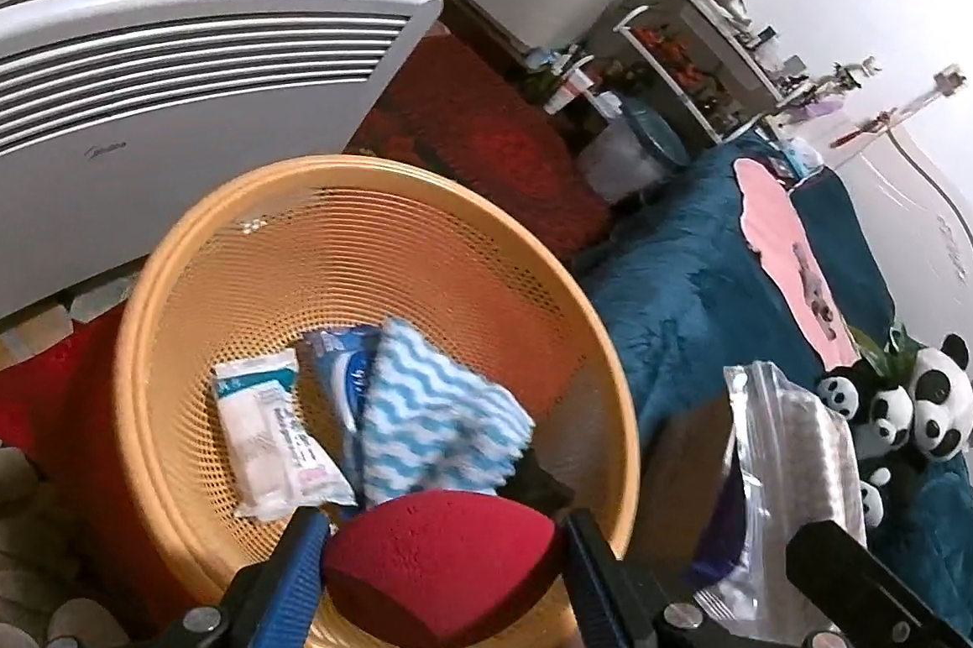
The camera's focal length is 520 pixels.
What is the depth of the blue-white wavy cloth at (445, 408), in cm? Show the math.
Real size ≈ 8.7 cm
Opposite edges: (363, 412), (520, 405)
Size in pixels = √((520 − 363)² + (412 − 405)²) = 157 px
Distance from the camera = focal length × real size / size in pixels = 520 × 8.7 / 157 = 28.8 cm
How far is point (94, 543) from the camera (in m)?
0.53
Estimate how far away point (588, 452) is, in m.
0.30
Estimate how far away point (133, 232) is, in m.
0.55
